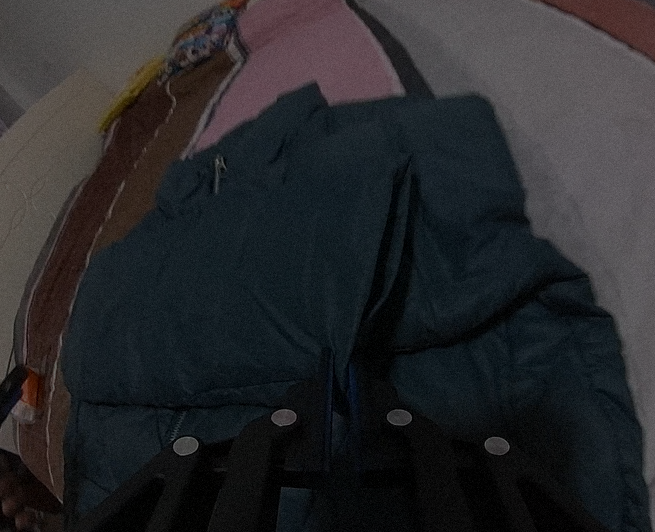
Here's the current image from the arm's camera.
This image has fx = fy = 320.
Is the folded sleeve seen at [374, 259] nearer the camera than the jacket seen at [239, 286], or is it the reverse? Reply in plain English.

Of the jacket seen at [239, 286] and the folded sleeve seen at [374, 259], the one nearer the lens is the folded sleeve.

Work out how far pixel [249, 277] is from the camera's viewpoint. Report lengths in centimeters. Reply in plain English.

The camera is separated from pixel [249, 277] by 17 cm.

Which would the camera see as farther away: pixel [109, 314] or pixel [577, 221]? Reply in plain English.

Between pixel [109, 314] and pixel [577, 221], the object deeper in the scene is pixel [109, 314].

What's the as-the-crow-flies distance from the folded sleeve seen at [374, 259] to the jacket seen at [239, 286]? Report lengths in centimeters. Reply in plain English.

The jacket seen at [239, 286] lies at a distance from the folded sleeve seen at [374, 259] of about 8 cm.

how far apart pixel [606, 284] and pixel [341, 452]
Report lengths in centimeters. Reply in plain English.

The straight-line distance between pixel [606, 284] and pixel [341, 452] is 17 cm.

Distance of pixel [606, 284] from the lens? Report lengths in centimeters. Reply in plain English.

The image puts pixel [606, 284] at a depth of 13 cm.

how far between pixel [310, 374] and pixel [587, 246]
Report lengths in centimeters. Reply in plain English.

Going straight from pixel [310, 374] to pixel [587, 246] covers 17 cm.

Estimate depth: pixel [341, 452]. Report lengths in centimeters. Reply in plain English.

Relative to the camera, pixel [341, 452] sits at a depth of 13 cm.

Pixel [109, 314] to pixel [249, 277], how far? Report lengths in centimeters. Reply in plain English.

Measured point to point, pixel [109, 314] and pixel [249, 277] are 18 cm apart.

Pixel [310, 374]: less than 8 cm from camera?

no

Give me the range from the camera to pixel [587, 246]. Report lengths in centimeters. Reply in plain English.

The camera sees pixel [587, 246] at a depth of 14 cm.

